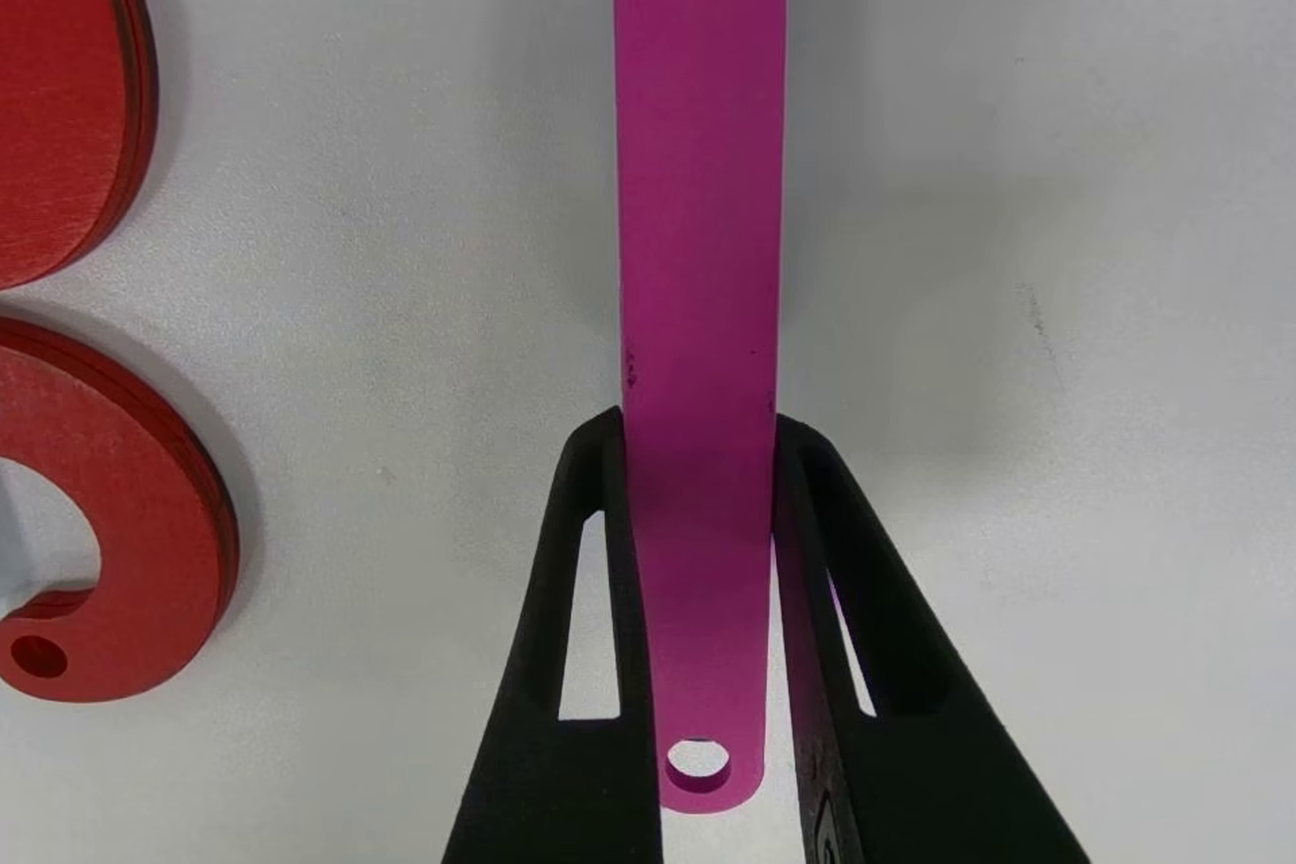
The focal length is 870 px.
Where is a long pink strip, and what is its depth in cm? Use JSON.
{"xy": [701, 203], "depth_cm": 10.0}
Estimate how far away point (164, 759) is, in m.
0.176
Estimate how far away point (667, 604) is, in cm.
12.2
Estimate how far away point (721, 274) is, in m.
0.103
